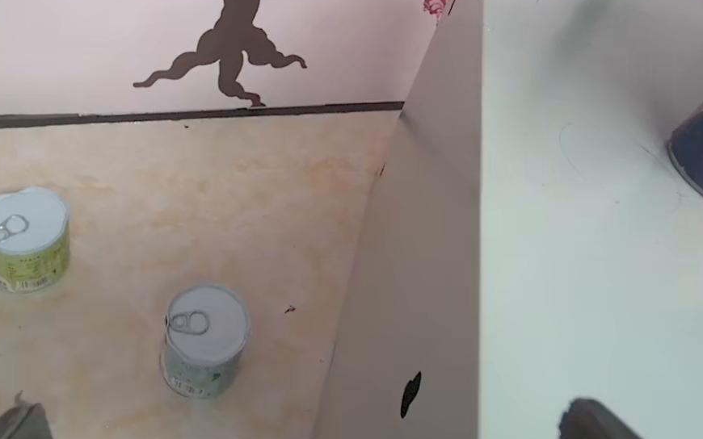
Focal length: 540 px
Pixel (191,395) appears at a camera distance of 497 millimeters.
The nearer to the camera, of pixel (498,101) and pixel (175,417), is pixel (498,101).
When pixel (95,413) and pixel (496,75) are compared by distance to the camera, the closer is pixel (496,75).
